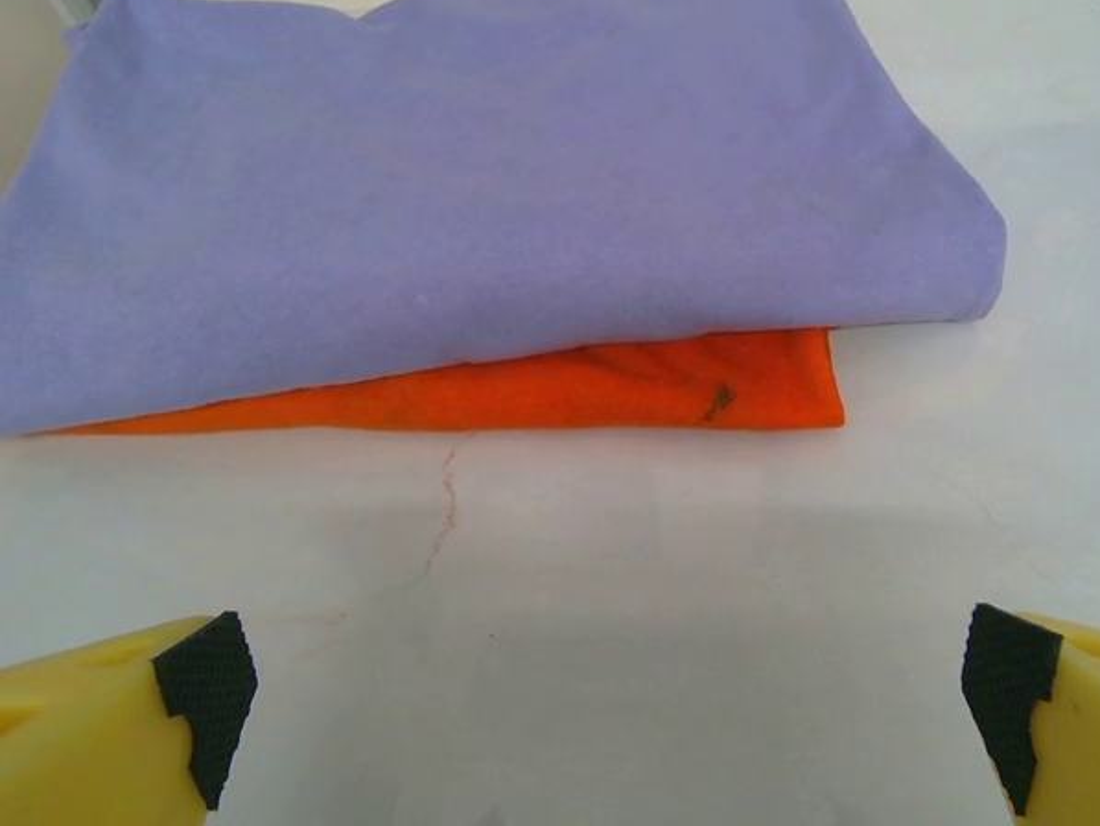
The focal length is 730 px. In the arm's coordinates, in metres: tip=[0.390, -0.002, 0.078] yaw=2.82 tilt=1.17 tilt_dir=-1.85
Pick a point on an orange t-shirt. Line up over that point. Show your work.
Orange t-shirt: at (553, 391)
Going straight down, the gripper lands at: (635, 771)
Gap right in the picture ≈ -0.018 m
Gap up in the picture ≈ 0.088 m
Picture right, in the arm's axes = (cos(yaw), sin(yaw)) = (cos(2.82), sin(2.82)) = (-0.949, 0.316)
Picture up, in the arm's axes = (-sin(yaw), cos(yaw)) = (-0.316, -0.949)
Move = gap right * picture right + gap up * picture up = -0.018 * (-0.949, 0.316) + 0.088 * (-0.316, -0.949) = (-0.011, -0.089) m
Goal = tip + move = (0.390, -0.002) + (-0.011, -0.089) = (0.379, -0.091) m
Distance to move = sqrt((-0.011)^2 + (-0.089)^2) = 0.090 m
Lined up before moving (within 0.02 m)? 0.090 >= 0.02, so no
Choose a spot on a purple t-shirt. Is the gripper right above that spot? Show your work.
Purple t-shirt: at (498, 181)
Going straight down, the gripper lands at: (635, 771)
Gap right in the picture ≈ -0.032 m
Gap up in the picture ≈ 0.150 m
Picture right, in the arm's axes = (cos(yaw), sin(yaw)) = (cos(2.82), sin(2.82)) = (-0.949, 0.316)
Picture up, in the arm's axes = (-sin(yaw), cos(yaw)) = (-0.316, -0.949)
Move = gap right * picture right + gap up * picture up = -0.032 * (-0.949, 0.316) + 0.150 * (-0.316, -0.949) = (-0.017, -0.152) m
Goal = tip + move = (0.390, -0.002) + (-0.017, -0.152) = (0.373, -0.154) m
Distance to move = sqrt((-0.017)^2 + (-0.152)^2) = 0.153 m
Lined up (within 0.02 m)? 0.153 >= 0.02, so no
